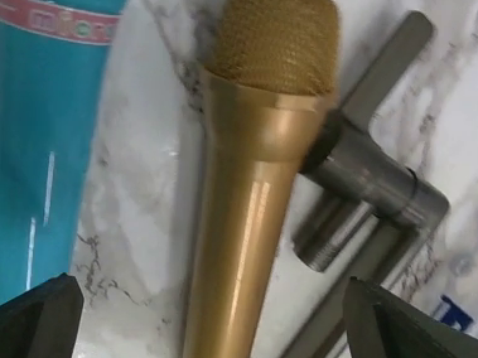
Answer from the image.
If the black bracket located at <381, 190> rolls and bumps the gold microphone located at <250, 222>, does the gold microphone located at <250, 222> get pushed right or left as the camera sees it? Left.
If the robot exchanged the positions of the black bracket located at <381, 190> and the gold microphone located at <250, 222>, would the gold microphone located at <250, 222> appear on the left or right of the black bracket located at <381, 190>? Right.
